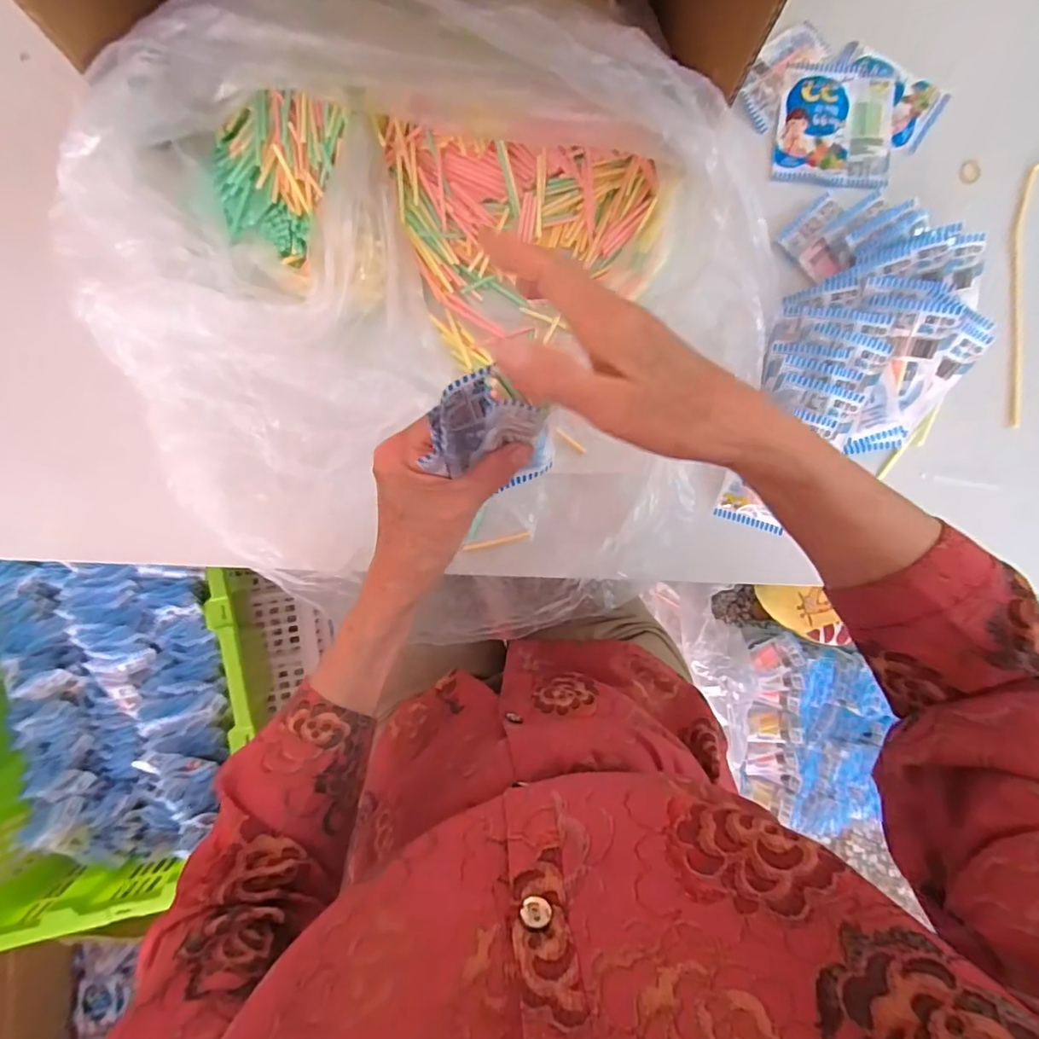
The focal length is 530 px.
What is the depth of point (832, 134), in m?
0.473
